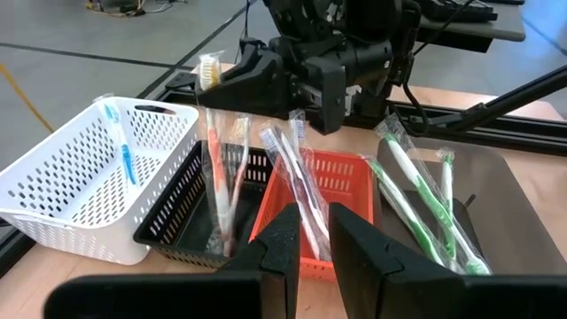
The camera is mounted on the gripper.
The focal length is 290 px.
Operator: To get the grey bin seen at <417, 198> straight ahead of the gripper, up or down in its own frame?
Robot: Down
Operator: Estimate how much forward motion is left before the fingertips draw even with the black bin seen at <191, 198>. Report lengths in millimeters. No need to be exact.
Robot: 218mm
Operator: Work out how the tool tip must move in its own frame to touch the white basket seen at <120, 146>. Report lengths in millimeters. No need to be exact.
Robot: Left: 225mm; down: 51mm; forward: 256mm
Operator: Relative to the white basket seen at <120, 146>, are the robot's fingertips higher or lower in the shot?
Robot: Lower
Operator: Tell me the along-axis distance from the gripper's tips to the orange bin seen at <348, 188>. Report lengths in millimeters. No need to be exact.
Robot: 238mm
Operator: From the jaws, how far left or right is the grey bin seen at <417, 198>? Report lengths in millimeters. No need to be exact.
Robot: Right: 137mm
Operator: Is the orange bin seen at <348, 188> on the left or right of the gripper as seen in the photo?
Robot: Right
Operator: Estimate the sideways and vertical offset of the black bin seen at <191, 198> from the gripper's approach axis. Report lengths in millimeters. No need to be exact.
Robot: Left: 126mm; down: 107mm
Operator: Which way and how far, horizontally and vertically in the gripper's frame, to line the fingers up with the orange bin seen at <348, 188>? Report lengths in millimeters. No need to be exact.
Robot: Right: 69mm; down: 101mm
